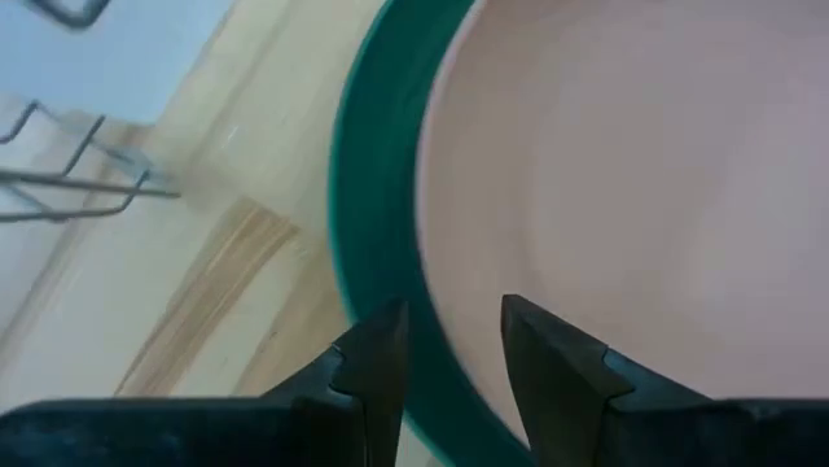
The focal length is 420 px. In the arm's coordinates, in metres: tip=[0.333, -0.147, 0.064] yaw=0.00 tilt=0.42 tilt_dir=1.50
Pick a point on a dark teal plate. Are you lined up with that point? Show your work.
Dark teal plate: at (454, 420)
Going straight down, the gripper lands at: (444, 299)
Error right in the image ≈ 0.003 m
Error up in the image ≈ -0.042 m
Image right, in the arm's axes = (cos(yaw), sin(yaw)) = (cos(0.00), sin(0.00)) = (1.000, 0.000)
Image up, in the arm's axes = (-sin(yaw), cos(yaw)) = (0.000, 1.000)
Move = error right * image right + error up * image up = 0.003 * (1.000, 0.000) + (-0.042) * (0.000, 1.000) = (0.003, -0.042) m
Target = tip + move = (0.333, -0.147) + (0.003, -0.042) = (0.336, -0.189) m
Distance to move = sqrt(0.003^2 + (-0.042)^2) = 0.042 m
Lined up (within 0.02 m)? 0.042 >= 0.02, so no
